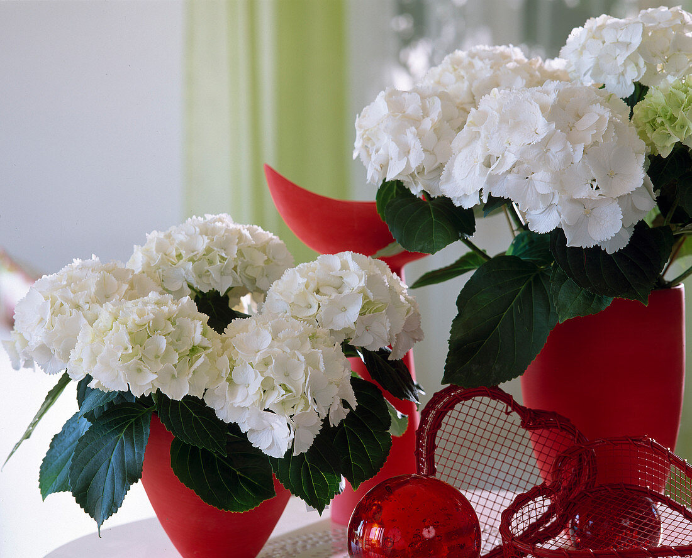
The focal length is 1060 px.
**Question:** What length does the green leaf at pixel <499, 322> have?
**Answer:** 12.4 cm

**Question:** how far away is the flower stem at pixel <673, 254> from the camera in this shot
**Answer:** 104.0 cm

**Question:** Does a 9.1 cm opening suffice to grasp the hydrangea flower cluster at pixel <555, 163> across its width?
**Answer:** no

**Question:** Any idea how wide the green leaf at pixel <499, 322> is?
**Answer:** 8.5 cm

